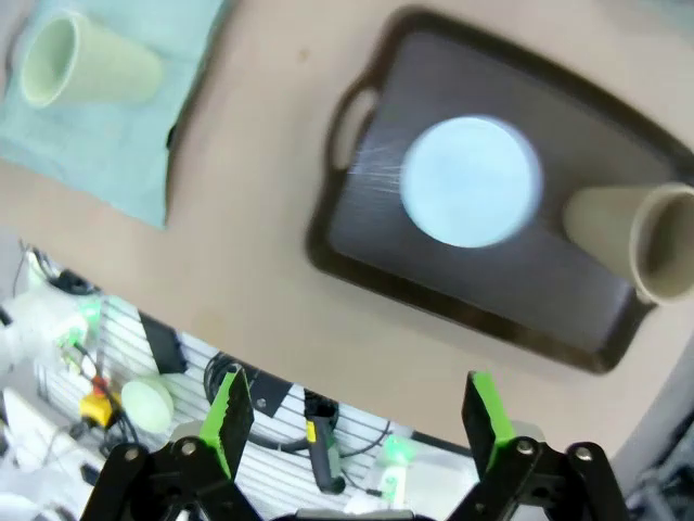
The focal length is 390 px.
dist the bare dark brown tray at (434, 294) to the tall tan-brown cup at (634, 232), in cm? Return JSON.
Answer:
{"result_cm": 22.0}
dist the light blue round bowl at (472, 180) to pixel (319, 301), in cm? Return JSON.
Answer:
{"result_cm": 20.8}
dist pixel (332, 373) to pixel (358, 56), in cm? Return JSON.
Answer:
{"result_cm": 35.1}
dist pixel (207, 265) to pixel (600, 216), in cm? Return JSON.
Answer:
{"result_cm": 40.7}
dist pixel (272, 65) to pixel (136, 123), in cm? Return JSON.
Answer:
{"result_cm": 17.3}
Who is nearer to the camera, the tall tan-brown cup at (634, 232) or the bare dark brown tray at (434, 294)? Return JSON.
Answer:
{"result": "tall tan-brown cup"}
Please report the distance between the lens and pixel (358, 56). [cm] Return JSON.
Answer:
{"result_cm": 35.6}
